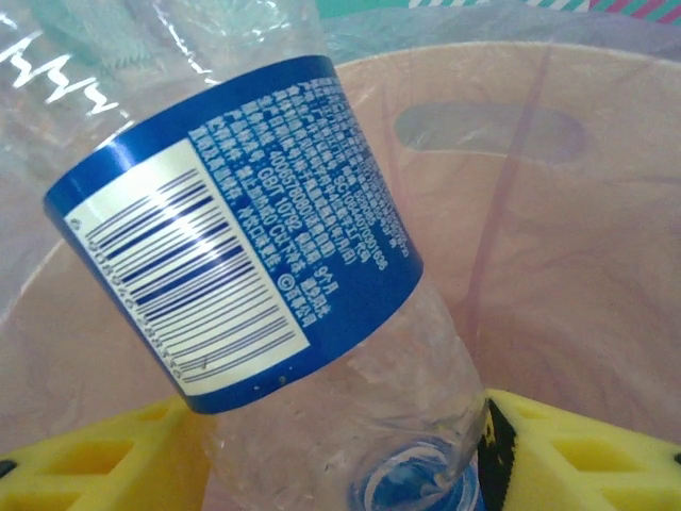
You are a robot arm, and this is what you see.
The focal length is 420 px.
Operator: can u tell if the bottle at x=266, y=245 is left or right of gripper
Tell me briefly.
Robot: To line up with the bottle at x=266, y=245, the gripper must shift left.
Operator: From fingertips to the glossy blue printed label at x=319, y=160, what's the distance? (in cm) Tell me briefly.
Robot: The distance separating the glossy blue printed label at x=319, y=160 from the fingertips is 5.6 cm.
